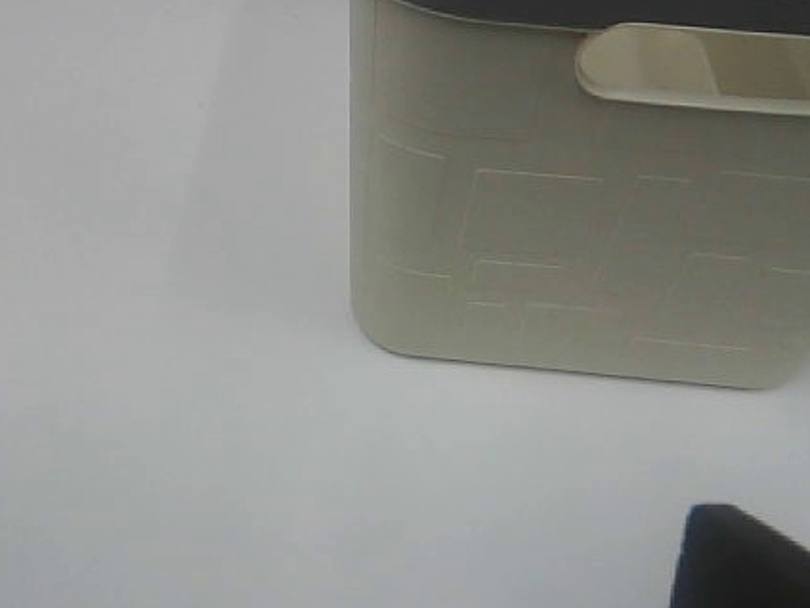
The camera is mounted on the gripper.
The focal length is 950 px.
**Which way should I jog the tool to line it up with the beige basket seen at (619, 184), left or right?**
Right.

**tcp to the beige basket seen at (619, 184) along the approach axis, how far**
235mm.

